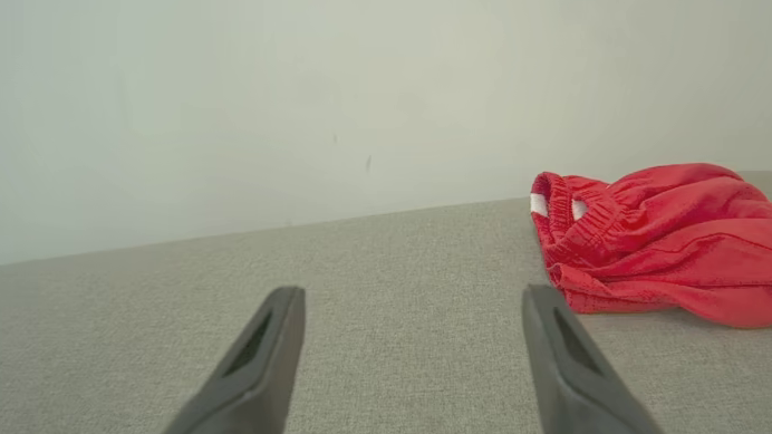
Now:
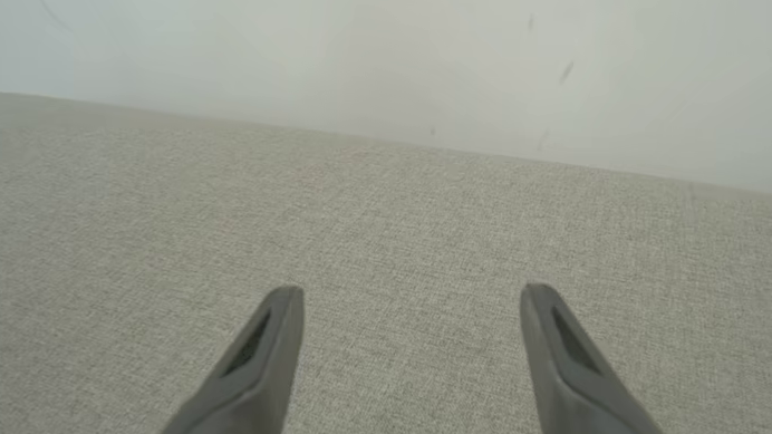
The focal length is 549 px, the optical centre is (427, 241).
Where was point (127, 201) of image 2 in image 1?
[89, 296]
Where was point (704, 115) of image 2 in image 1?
[459, 170]
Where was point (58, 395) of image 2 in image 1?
[93, 382]
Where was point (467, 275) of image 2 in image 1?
[318, 271]
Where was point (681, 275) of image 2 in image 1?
[432, 242]
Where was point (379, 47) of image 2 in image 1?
[237, 177]
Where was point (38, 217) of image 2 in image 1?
[27, 320]
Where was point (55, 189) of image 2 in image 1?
[30, 305]
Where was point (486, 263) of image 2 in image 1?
[328, 264]
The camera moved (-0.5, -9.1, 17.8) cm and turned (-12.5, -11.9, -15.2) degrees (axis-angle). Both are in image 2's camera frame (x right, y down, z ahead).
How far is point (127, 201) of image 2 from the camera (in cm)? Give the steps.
Match in image 1: (89, 296)
Lens distortion: small
With the camera's turn undone = (89, 296) rotated by (12.5, 11.9, 15.2) degrees = (238, 108)
Disparity in x = 238 - 127 = 111 px
Pixels from centre = 238 - 427 = -189 px
Depth = (focal length * move right - pixels from centre * move ahead) / disparity = (549 * (-0.5) - (-189) * 17.8) / 111 = (-274.5 - (-3364.2)) / 111 = 3089.7 / 111 = 27.8 cm
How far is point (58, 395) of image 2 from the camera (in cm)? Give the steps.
Match in image 1: (93, 382)
Lens distortion: small
With the camera's turn undone = (93, 382) rotated by (12.5, 11.9, 15.2) degrees = (229, 185)
Disparity in y = 185 - 395 = -210 px
Pixels from centre = 185 - 241 = -56 px
Depth = (focal length * move down - pixels from centre * move ahead) / disparity = (549 * (-9.1) - (-56) * 17.8) / (-210) = (-4995.9 - (-996.8)) / (-210) = -3999.1 / (-210) = 19.0 cm
